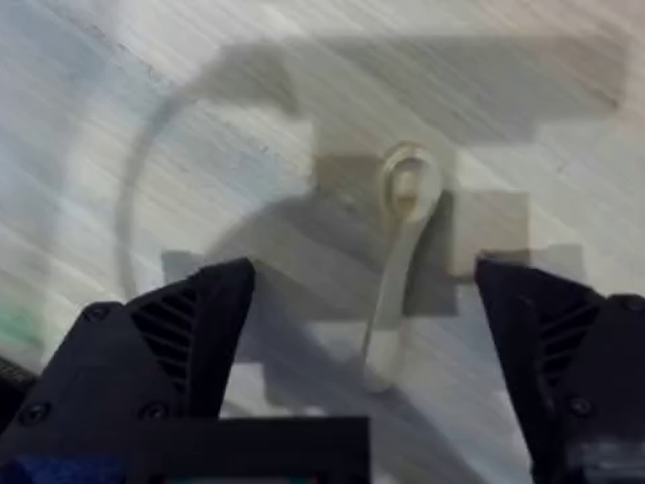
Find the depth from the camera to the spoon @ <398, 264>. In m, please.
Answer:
Estimated at 0.209 m.
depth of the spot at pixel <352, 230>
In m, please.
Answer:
Roughly 0.207 m from the viewpoint.
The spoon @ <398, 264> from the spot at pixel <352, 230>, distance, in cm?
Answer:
My estimate is 2.4 cm.
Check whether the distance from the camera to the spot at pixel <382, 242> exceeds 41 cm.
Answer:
no
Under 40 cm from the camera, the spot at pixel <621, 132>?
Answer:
yes
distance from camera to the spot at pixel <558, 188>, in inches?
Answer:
Looks like 7.7 in.
